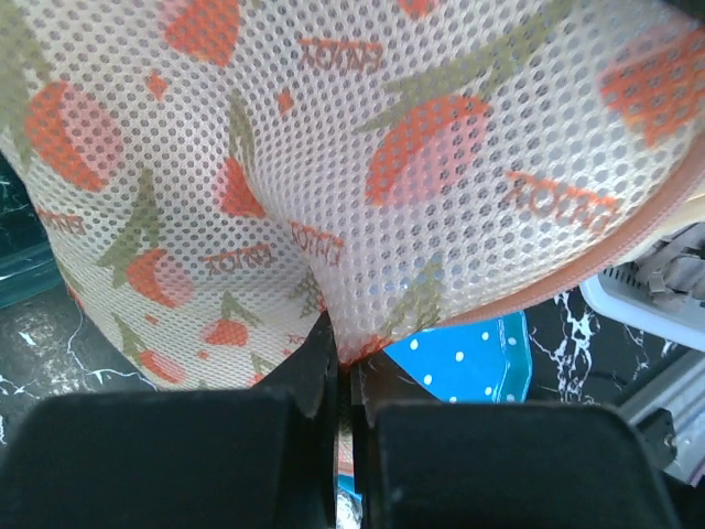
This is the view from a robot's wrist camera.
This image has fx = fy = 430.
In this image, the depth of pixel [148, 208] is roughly 12.6 centimetres.
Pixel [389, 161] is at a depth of 10.1 centimetres.
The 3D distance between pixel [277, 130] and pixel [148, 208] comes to 4.6 centimetres.
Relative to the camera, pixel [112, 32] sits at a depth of 11.2 centimetres.
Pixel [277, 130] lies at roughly 11.6 centimetres from the camera.
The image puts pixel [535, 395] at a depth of 40.2 centimetres.
